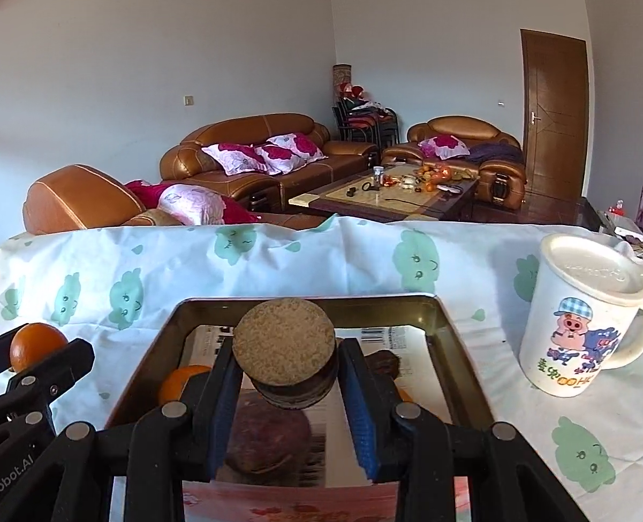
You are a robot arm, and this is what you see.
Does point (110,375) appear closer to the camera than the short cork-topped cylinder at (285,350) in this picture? No
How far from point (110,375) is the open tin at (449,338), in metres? 0.261m
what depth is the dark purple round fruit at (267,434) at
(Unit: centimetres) 13.6cm
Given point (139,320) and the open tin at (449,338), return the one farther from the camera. Point (139,320)
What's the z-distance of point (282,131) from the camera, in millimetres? 3168mm
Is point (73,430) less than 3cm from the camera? No
